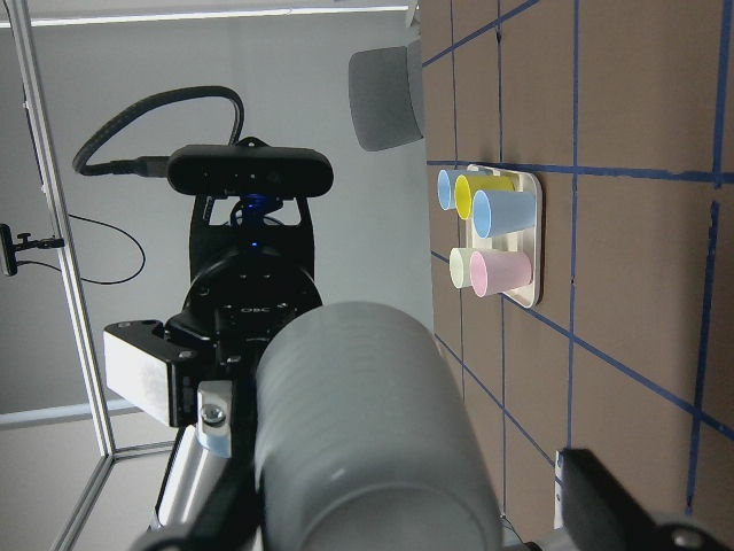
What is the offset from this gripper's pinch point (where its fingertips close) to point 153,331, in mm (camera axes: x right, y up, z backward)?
(-103, 34, -65)

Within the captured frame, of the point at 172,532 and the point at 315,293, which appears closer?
the point at 172,532

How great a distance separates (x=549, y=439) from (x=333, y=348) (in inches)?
32.16

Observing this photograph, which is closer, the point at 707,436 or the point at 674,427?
the point at 707,436

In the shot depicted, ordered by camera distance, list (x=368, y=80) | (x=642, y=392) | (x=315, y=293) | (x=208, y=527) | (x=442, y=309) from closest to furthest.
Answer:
1. (x=208, y=527)
2. (x=315, y=293)
3. (x=642, y=392)
4. (x=442, y=309)
5. (x=368, y=80)

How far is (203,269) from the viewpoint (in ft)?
0.886

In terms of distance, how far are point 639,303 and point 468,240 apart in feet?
1.780

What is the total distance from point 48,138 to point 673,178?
123.1 centimetres

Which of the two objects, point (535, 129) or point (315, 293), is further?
point (535, 129)

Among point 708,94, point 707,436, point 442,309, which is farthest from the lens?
point 442,309

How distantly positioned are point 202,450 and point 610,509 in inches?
13.17

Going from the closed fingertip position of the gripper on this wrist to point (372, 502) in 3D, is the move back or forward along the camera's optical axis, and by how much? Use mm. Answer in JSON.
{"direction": "back", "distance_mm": 43}

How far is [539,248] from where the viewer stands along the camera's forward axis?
0.830 meters

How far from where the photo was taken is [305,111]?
219.6cm

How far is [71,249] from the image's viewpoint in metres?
1.264

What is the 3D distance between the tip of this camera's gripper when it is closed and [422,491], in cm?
4.3

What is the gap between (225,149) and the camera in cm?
28.2

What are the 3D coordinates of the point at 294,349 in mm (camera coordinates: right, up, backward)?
(-23, -23, -164)

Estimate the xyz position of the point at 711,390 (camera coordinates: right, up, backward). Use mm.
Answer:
(334, -113, -519)

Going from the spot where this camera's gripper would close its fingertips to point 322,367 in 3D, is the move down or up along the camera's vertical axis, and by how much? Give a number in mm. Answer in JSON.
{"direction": "up", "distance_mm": 32}

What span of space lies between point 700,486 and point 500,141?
60.2cm

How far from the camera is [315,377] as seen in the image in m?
0.147

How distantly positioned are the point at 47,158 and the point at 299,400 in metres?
1.296

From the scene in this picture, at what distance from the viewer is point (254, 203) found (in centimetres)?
29.1

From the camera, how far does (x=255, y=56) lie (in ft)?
7.060

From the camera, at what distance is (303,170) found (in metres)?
0.285

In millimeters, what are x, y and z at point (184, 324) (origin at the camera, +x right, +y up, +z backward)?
(-82, -22, -236)
